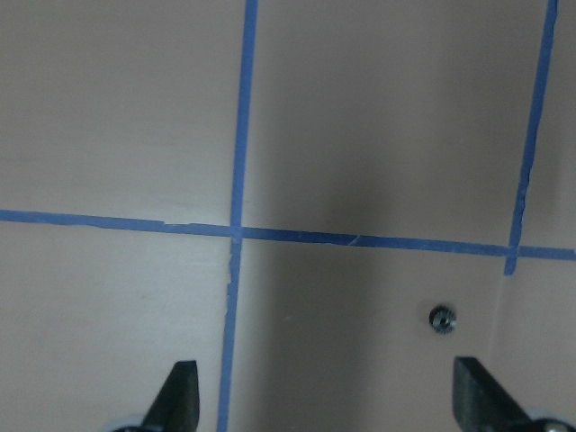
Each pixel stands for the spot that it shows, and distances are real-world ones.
Input: Determine the distance from the spot at (553, 327) to the spot at (476, 169). No need to be exact.
Output: approximately 0.17 metres
Input: 0.9 metres — is the spot at (283, 232) closer than that to the camera?
Output: yes
Input: Find the distance between the spot at (47, 294) and the spot at (11, 162). No need to be exact.
Output: approximately 0.12 metres
Input: I'd like the distance from the camera to the spot at (74, 146). No need to be exact.
Output: approximately 0.37 metres
Input: distance between the spot at (74, 146) and the spot at (283, 232)? No need to be exact.
Output: approximately 0.20 metres
Input: Could you estimate how far the spot at (11, 162) is from the camera? No need to be exact.
Output: approximately 0.37 metres
Input: Is the spot at (553, 327) less than 0.66 metres away from where the picture was taken?
Output: yes
Input: distance camera the spot at (502, 333)
No need to be exact.
Output: approximately 0.39 metres
